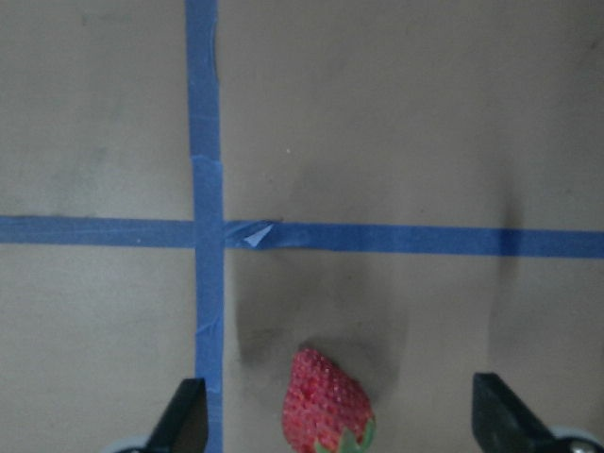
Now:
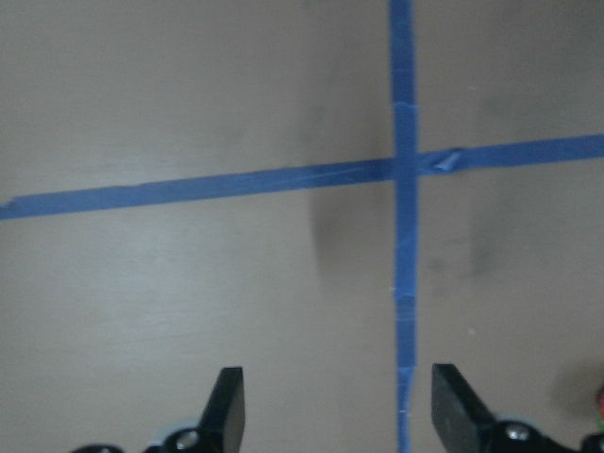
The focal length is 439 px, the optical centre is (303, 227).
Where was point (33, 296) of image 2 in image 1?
out of view
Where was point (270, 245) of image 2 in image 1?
[39, 308]
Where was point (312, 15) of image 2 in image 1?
[92, 36]
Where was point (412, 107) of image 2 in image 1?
[216, 163]
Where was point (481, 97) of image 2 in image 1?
[301, 163]
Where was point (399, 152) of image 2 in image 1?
[200, 216]
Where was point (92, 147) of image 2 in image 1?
out of view
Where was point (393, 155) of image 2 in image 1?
[191, 218]
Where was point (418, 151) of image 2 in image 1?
[223, 218]
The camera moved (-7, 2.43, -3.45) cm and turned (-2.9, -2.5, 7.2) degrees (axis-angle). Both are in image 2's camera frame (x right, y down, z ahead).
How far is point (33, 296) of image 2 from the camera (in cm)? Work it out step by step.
Match in image 1: out of view, so can't triangulate
Depth ≈ 20.8 cm
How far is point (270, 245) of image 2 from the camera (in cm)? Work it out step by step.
Match in image 1: (39, 308)
Lens distortion: small
With the camera's turn undone = (39, 308) rotated by (2.9, 2.5, -7.2) degrees = (77, 314)
Parallax in x = 77 - 270 = -193 px
Pixels from centre = 77 - 303 = -226 px
Depth = (focal length * move right - pixels from centre * move ahead) / parallax = (439 * (-7) - (-226) * (-3.45)) / (-193) = (-3073 - 779.7) / (-193) = -3852.7 / (-193) = 20.0 cm
